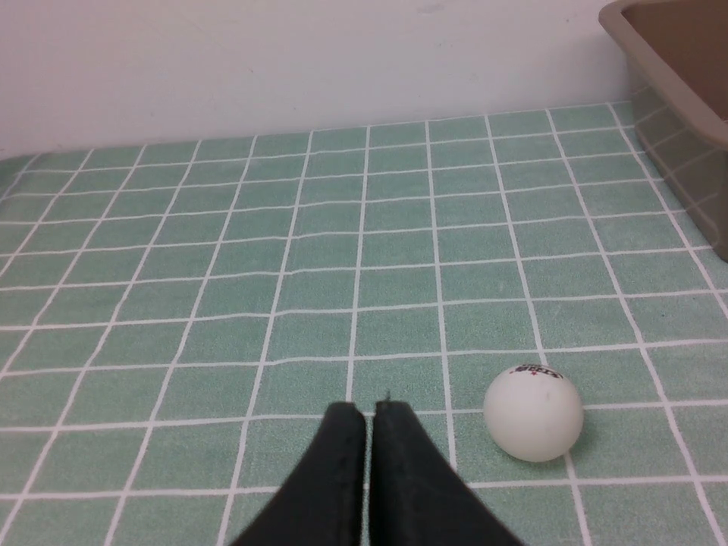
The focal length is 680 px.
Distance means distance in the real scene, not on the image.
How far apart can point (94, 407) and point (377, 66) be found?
329 mm

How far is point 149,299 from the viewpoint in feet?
1.26

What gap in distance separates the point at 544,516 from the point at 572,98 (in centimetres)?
37.7

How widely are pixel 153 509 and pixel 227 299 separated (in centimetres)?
13.3

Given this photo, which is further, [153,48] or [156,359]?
[153,48]

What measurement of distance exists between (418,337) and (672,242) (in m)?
0.17

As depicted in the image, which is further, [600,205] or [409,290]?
[600,205]

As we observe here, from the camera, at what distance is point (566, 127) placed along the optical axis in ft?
1.71

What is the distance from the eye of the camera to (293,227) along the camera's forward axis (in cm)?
43.5

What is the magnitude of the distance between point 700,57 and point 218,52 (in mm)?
341

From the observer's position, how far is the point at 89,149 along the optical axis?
21.36 inches

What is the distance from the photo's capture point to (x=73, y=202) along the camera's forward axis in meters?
0.48

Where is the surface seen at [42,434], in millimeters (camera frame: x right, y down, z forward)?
(-147, 74, 311)

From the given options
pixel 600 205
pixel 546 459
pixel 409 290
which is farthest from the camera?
pixel 600 205

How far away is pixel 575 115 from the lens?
53.6 centimetres

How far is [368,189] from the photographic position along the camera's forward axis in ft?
1.53

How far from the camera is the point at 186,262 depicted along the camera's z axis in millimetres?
412

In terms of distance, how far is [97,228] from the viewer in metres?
0.45

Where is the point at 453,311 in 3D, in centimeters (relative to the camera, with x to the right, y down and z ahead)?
(4.7, 2.0, 36.1)

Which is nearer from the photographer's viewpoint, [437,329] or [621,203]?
[437,329]

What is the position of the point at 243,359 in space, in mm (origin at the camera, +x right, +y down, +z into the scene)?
(-60, 44, 341)

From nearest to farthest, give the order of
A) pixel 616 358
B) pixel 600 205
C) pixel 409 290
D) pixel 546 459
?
pixel 546 459, pixel 616 358, pixel 409 290, pixel 600 205

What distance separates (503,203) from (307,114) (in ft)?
0.62
